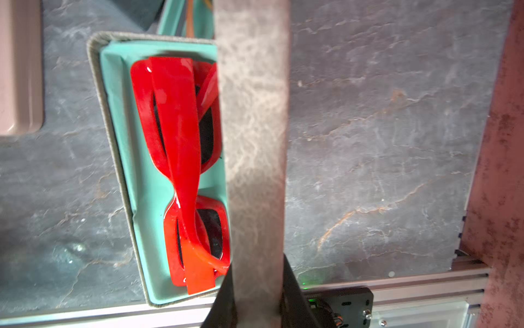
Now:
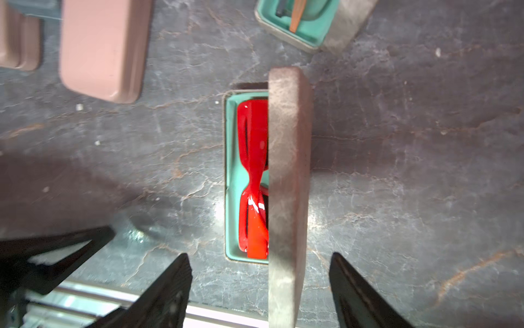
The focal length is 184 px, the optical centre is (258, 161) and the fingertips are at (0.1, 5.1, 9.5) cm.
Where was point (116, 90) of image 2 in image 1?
[12, 124]
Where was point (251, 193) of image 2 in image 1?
[179, 210]
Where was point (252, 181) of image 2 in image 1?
[179, 192]
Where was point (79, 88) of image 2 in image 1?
out of view
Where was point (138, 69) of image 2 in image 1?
[36, 99]
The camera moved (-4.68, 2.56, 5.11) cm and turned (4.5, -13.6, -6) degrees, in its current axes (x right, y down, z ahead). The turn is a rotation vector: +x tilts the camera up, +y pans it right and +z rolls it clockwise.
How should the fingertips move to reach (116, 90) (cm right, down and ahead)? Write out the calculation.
Same point in image 1: (12, 124)
Lens distortion: small
Without the rotation = (12, 124) rotated by (-4.5, 13.6, 6) degrees = (111, 128)
Parallax in y = 128 − 90 = 38 px
Pixels from centre = 128 − 161 = -33 px
Depth = (focal length × move down − pixels from centre × move ahead) / parallax = (184 × 2.56 − (-33) × 5.11) / 38 = (471.04 − (-168.63)) / 38 = 639.67 / 38 = 16.8 cm
Right of the camera ≈ -13.1 cm
Down from the camera ≈ -6.0 cm
From the fingertips = (right, down, depth) − fingertips = (-13.1, -6.0, 16.8) − (0.1, 5.1, 9.5) = (-13.2, -11.1, 7.3) cm
Between the fingers? no
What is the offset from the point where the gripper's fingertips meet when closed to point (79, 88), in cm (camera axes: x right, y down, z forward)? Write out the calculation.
Same point in image 1: out of view, so can't triangulate
Depth by eye ≈ 18.1 cm
Right of the camera ≈ -17.7 cm
Down from the camera ≈ -6.6 cm
From the fingertips = (right, down, depth) − fingertips = (-17.7, -6.6, 18.1) − (0.1, 5.1, 9.5) = (-17.8, -11.7, 8.6) cm
Between the fingers? no
